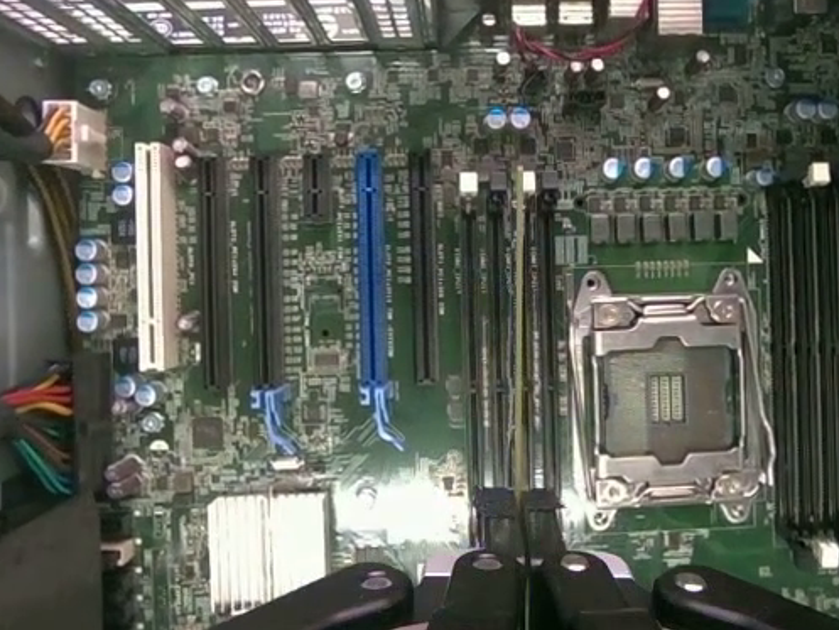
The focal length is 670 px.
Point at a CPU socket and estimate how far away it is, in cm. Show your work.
Pixel: (672, 428)
Opposite edges: (669, 296), (673, 504)
Size in the image = √((673 - 669)² + (504 - 296)²) = 208 px
Physical size ≈ 8.3 cm
Distance from the camera = focal length × physical size / size in the image = 670 × 8.3 / 208 = 26.7 cm
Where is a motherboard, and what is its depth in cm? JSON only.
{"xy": [397, 284], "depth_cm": 26.6}
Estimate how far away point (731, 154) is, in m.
0.272
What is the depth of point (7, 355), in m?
0.230
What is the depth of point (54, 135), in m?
0.230
